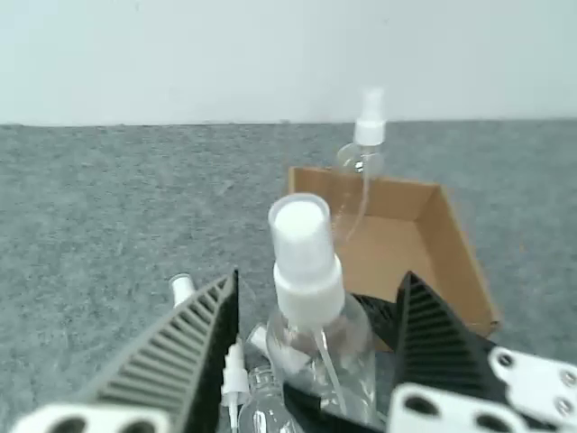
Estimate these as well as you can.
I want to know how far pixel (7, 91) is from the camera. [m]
about 0.410 metres
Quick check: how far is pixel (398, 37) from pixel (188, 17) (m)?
about 0.247 metres
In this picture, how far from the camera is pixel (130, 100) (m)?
about 0.452 metres
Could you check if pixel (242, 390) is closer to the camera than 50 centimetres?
yes
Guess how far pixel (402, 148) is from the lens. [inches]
about 20.7 inches
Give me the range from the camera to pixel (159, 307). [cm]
about 31.2 centimetres
